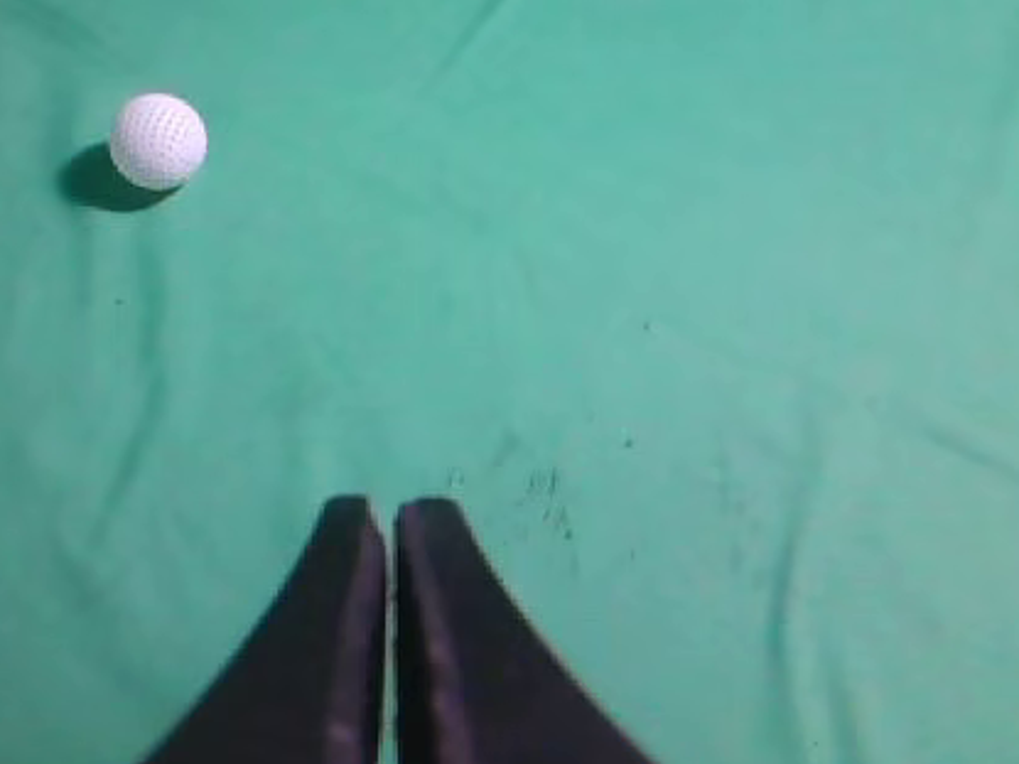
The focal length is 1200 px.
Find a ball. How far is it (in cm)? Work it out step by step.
Position in the image: (158, 133)
Opposite edges: (143, 187), (173, 97)
Size in the image = sqrt((173 - 143)^2 + (187 - 97)^2) = 95 px
Physical size: about 4.0 cm
Depth = focal length * physical size / size in the image = 1200 * 4.0 / 95 = 50.5 cm
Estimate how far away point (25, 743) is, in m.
0.39
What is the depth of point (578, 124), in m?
0.55
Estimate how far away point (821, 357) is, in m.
0.47
